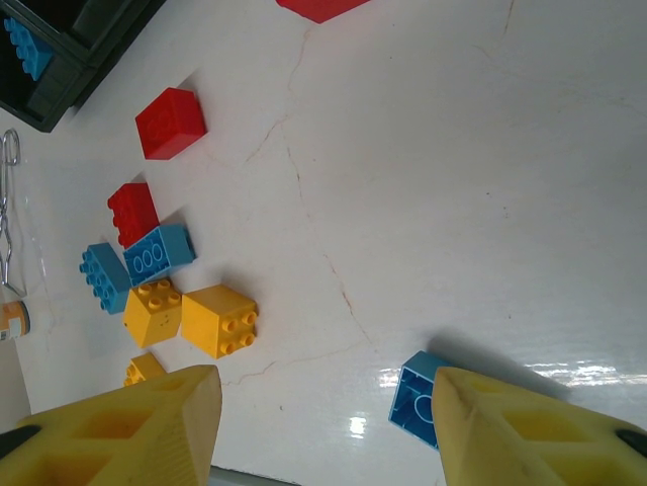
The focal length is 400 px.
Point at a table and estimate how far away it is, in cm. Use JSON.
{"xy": [455, 152], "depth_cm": 17.3}
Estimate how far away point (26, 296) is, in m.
0.57
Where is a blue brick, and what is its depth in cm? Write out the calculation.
Pixel: (417, 406)
Endpoints: (412, 435), (428, 352)
Span in the image = √((428 - 412)² + (435 - 352)²) = 85 px
True span ≈ 3.7 cm
Distance = focal length × true span / span in the image = 400 × 3.7 / 85 = 17.4 cm
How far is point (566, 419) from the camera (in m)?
0.07
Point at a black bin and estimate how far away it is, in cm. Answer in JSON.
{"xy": [92, 46], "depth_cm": 28.6}
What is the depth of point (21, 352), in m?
0.63
